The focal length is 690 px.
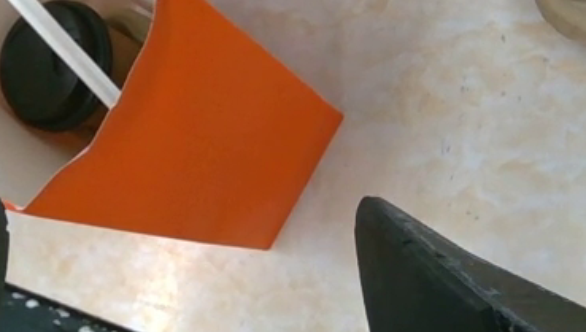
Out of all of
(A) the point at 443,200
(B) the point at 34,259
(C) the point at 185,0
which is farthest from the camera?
(B) the point at 34,259

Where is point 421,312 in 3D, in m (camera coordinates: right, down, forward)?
(0.019, 0.022, 0.112)

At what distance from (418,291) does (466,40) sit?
39.0 cm

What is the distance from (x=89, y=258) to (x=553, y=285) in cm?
33.5

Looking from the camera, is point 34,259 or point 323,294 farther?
point 34,259

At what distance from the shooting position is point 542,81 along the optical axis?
1.504 ft

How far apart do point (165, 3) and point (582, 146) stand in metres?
0.298

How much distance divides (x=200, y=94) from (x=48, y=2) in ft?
0.623

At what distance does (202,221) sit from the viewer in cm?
38.0

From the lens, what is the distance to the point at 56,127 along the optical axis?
436 mm

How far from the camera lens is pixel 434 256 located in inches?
4.35

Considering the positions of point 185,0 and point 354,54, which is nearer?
point 185,0

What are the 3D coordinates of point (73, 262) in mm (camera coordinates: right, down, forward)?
(-180, 79, 550)

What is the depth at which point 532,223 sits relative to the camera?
450mm

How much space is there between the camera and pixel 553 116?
1.488 ft

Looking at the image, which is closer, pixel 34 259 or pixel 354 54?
pixel 354 54

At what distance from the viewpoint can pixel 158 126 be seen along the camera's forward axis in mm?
287

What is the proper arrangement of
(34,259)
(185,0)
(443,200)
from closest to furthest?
(185,0), (443,200), (34,259)

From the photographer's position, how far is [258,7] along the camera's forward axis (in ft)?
1.736

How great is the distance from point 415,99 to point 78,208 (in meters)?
0.276

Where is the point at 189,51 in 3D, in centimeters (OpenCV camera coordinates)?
(-4.4, -4.8, 28.4)

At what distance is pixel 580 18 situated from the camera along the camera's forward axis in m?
0.384

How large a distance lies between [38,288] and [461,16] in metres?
0.391
